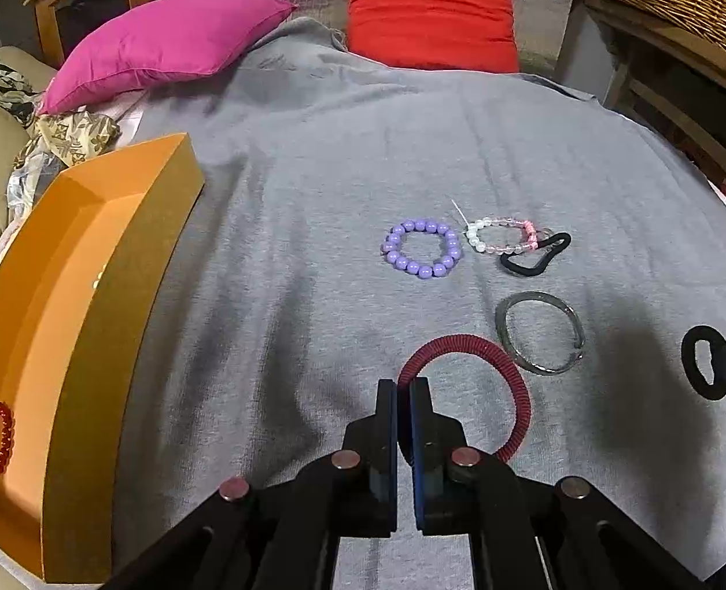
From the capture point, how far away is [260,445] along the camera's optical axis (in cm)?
17.5

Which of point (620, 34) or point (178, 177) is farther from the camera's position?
point (620, 34)

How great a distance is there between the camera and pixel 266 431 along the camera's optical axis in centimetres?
18.0

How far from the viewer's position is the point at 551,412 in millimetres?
177

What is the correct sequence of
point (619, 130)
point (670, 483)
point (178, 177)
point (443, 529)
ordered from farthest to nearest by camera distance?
point (619, 130)
point (178, 177)
point (670, 483)
point (443, 529)

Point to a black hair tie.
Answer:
[536,255]

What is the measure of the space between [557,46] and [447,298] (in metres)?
0.972

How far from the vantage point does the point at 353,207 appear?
29.3cm

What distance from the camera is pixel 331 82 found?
475 mm

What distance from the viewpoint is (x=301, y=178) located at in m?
0.323

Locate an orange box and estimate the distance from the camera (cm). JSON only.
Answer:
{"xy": [125, 271], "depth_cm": 20.4}

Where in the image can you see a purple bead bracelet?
[422,249]

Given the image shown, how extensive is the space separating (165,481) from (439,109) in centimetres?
48.9

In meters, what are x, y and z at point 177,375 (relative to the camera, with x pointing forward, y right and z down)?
(0.201, -0.120, 0.050)

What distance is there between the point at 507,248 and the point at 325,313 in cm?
14.2

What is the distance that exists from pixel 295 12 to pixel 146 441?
1009 mm

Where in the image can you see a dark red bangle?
(504,369)

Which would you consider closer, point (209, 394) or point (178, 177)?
point (209, 394)

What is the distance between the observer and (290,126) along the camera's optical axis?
40.1 cm

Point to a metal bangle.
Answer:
(539, 332)

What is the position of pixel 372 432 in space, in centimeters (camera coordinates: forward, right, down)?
(8.7, 0.2, 3.6)

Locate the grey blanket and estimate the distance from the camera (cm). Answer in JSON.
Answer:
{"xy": [293, 202], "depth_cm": 30.1}

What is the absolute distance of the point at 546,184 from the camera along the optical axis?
308mm
